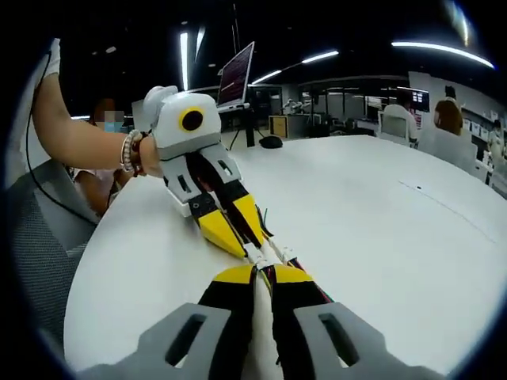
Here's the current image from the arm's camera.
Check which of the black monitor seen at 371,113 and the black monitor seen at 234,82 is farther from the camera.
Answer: The black monitor seen at 371,113.
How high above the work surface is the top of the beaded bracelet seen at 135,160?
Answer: 12.0 centimetres.
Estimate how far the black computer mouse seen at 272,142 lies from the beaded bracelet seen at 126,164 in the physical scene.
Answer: 43.9 centimetres.
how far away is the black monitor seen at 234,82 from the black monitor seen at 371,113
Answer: 486.4 centimetres.
